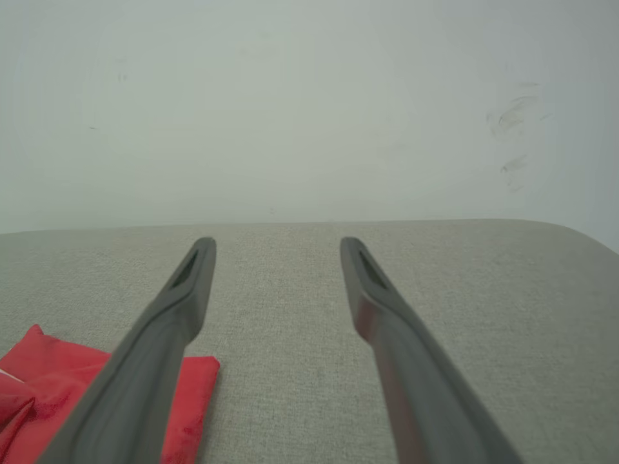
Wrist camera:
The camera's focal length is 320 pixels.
### What is the depth value of the spot at column 365, row 301? Use cm. Reply in plain English.
8.4 centimetres, roughly.

### What's the depth of the spot at column 594, row 425 in this frame? Use cm. Reply in plain English.
I'd say 20.8 centimetres.

### Could you work out the distance between the spot at column 155, row 368 and the spot at column 383, row 91? Use cm. Reply in plain English.
About 61.4 centimetres apart.

### Please report the distance between the lens and the spot at column 383, row 91. Use cm. Reply in plain English.
Depth: 58.1 centimetres.

### Camera distance of the spot at column 155, row 368? Use cm. Reply in plain English.
Somewhere near 6.1 centimetres.

### Give me the range from the camera to the spot at column 95, row 201. Use cm. Reply in plain English.
Estimated at 72.0 centimetres.

### What's the length of the vector from the spot at column 380, row 146 to the spot at column 26, row 158? Use cm. Reply in plain English.
The distance is about 83.2 centimetres.

### For this image, determine the depth of the spot at column 26, row 158. Use cm. Reply in plain English.
Roughly 68.3 centimetres from the viewpoint.

